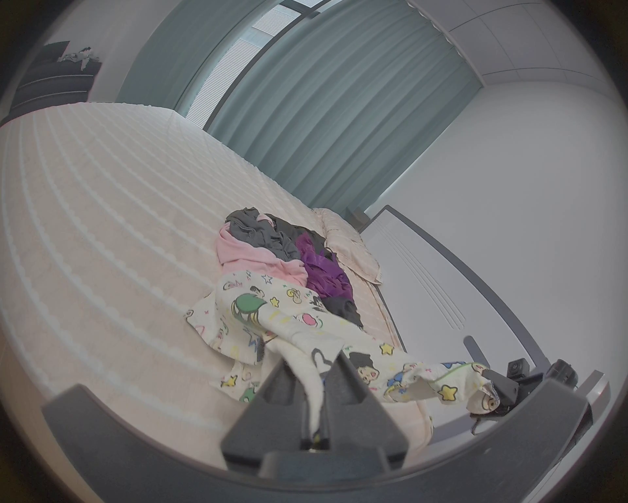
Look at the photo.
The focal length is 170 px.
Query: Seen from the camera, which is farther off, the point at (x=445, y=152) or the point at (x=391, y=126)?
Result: The point at (x=391, y=126)
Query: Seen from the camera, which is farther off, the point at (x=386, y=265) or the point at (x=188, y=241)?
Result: The point at (x=386, y=265)
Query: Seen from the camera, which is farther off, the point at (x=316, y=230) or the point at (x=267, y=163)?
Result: The point at (x=267, y=163)
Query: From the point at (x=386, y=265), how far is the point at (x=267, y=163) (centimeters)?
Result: 131.8 centimetres
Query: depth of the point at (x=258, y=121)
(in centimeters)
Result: 123.8 centimetres
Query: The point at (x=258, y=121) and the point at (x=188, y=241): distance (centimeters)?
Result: 145.9 centimetres
